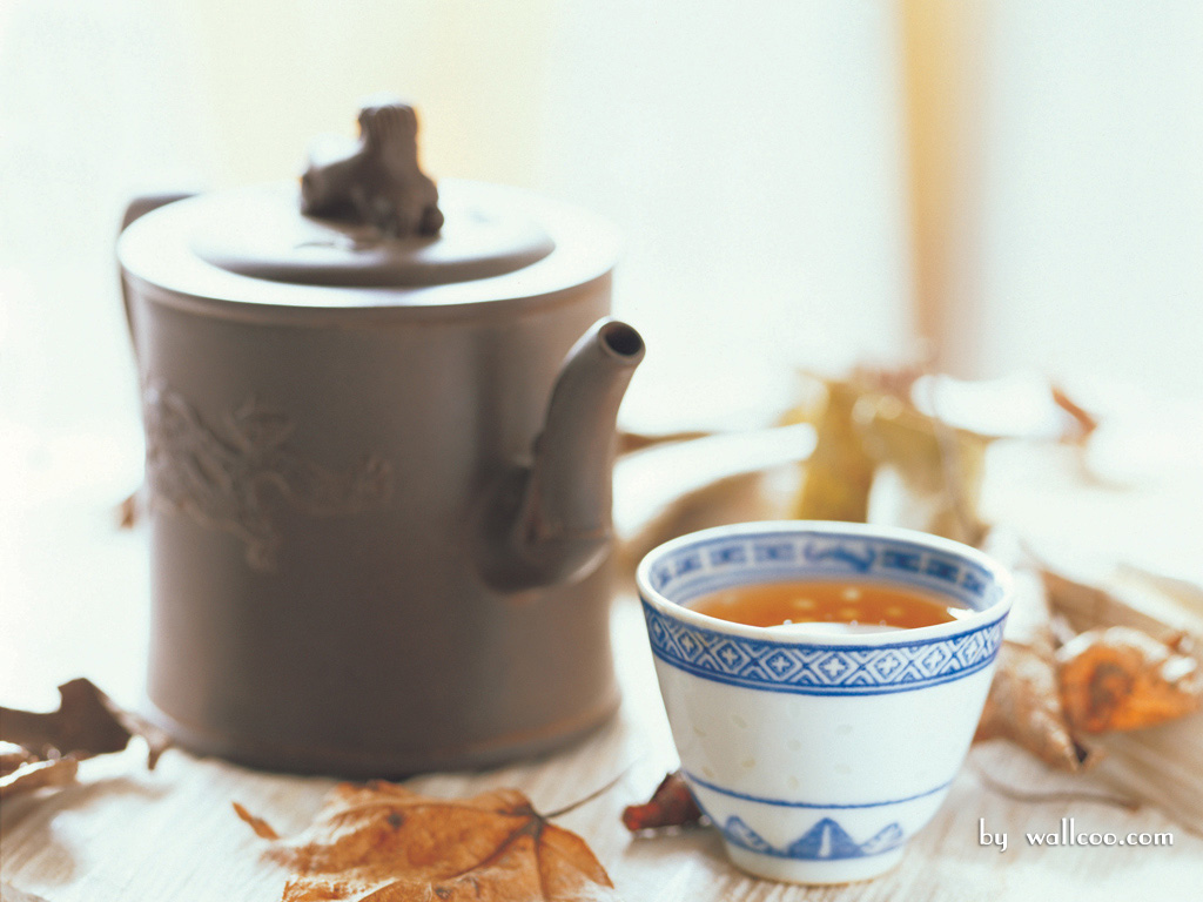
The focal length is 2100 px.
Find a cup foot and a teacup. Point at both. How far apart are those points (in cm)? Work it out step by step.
Cup foot: pixel (813, 866), depth ≈ 39.7 cm
Teacup: pixel (820, 694), depth ≈ 37.7 cm
Offset across the image ≈ 3.5 cm
Depth offset = 39.7 − 37.7 = 2.0 cm
Straight-line distance = √(offset across the image² + depth offset²) = √(3.5² + 2.0²) = 4.0 cm
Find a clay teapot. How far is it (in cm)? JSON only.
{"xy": [378, 463], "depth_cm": 42.8}
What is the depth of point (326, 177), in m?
0.448
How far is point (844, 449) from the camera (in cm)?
53.6
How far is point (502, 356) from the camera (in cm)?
43.2
